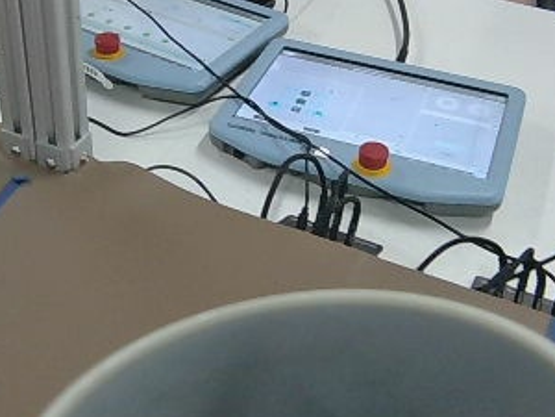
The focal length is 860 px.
- Depth to the point at (269, 199), please.
(a) 125.4 centimetres
(b) 210.0 centimetres
(c) 351.7 centimetres
(d) 74.9 centimetres
- d
- what is the distance from camera to the point at (49, 323) minus the distance to the point at (400, 356)
(a) 38.1 centimetres
(b) 11.5 centimetres
(c) 6.3 centimetres
(d) 20.9 centimetres
- a
- distance from the point at (400, 356) to the point at (222, 297)?
(a) 21.9 centimetres
(b) 11.6 centimetres
(c) 41.3 centimetres
(d) 78.0 centimetres
- c
- Range to the point at (222, 297)?
(a) 58.2 centimetres
(b) 98.7 centimetres
(c) 34.3 centimetres
(d) 167.4 centimetres
- a
- The point at (6, 158) is how far from the camera?
(a) 15.0 centimetres
(b) 31.9 centimetres
(c) 144.8 centimetres
(d) 68.0 centimetres
- d
